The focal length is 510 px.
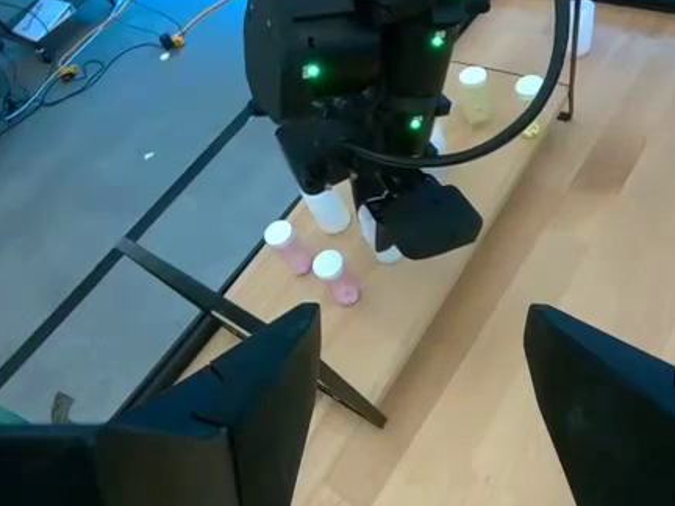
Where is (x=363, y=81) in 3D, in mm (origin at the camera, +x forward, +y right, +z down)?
(303, 16, -103)

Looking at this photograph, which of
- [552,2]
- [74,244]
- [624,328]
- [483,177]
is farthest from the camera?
[74,244]

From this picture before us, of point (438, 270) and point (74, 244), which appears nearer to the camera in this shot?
point (438, 270)

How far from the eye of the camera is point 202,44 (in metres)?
2.653

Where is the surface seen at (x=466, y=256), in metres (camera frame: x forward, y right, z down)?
(0.466, 0.121, 0.004)

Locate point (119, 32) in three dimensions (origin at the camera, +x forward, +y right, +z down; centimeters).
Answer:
(299.3, -125.5, -128.0)

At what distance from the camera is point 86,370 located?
1748 millimetres

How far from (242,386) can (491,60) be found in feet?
2.236

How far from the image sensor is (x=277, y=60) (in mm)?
278

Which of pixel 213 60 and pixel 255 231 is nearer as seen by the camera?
pixel 255 231

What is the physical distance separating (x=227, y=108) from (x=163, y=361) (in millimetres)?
1929

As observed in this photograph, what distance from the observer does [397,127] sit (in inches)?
13.46

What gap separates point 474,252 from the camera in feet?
1.549

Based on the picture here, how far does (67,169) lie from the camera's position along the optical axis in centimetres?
242.0

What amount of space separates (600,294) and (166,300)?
1.594m

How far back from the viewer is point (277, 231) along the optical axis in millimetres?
468

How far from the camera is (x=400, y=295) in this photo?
46.4cm

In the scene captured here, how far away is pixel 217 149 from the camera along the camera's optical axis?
215.9 cm

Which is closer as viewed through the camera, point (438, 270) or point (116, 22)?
point (438, 270)

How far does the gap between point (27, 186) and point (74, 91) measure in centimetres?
65.5

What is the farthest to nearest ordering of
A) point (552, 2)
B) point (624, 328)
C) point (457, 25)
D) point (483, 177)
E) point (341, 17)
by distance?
point (552, 2) → point (483, 177) → point (624, 328) → point (457, 25) → point (341, 17)

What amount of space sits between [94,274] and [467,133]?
5.927 ft

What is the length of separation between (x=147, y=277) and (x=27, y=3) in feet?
7.815
